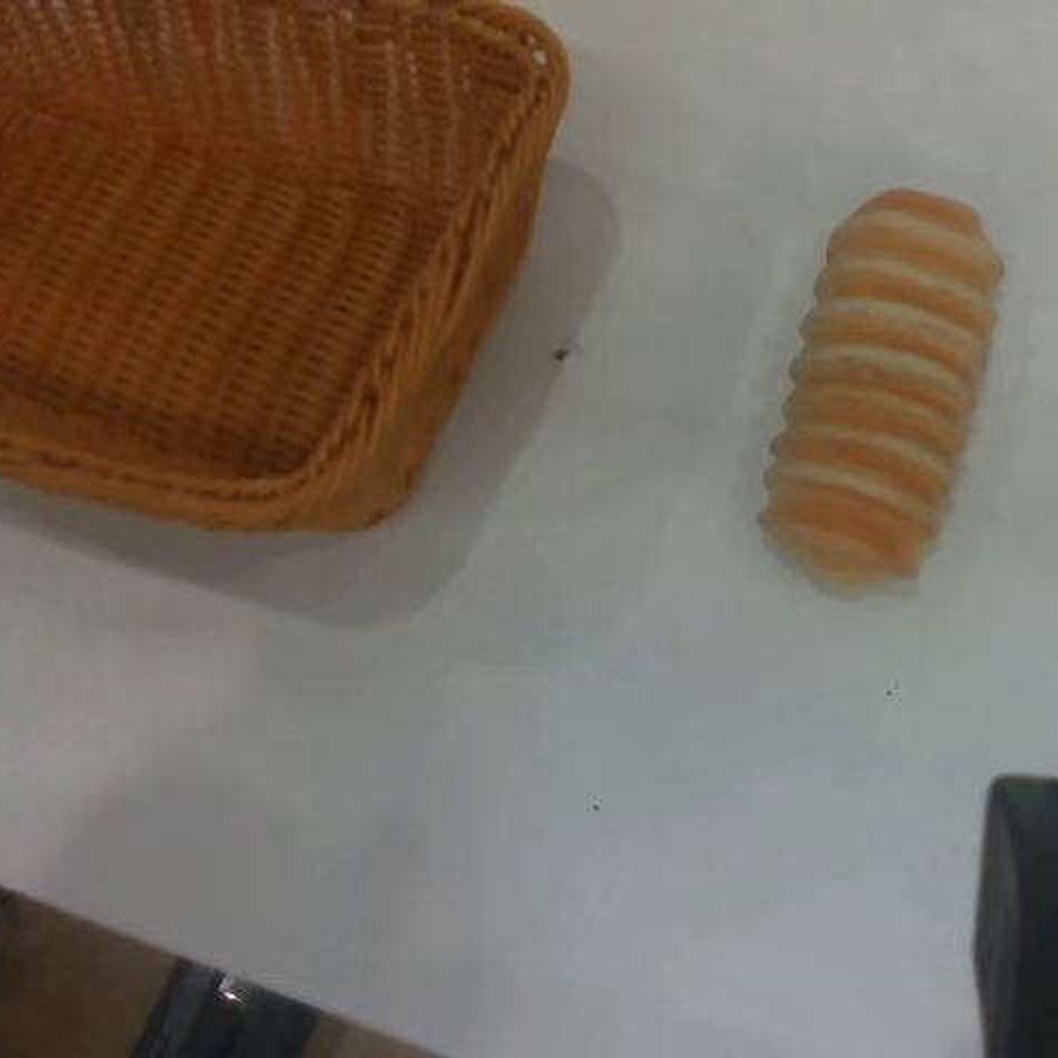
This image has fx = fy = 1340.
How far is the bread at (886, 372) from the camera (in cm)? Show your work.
Physical size ≈ 14.4 cm
Opposite edges: (833, 583), (931, 196)
Apparent size = sqrt((931 - 833)^2 + (583 - 196)^2) = 399 px
Distance from the camera = focal length * physical size / apparent size = 1340 * 14.4 / 399 = 48.4 cm
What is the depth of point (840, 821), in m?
0.431
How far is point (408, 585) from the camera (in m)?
0.482
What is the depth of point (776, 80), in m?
0.547
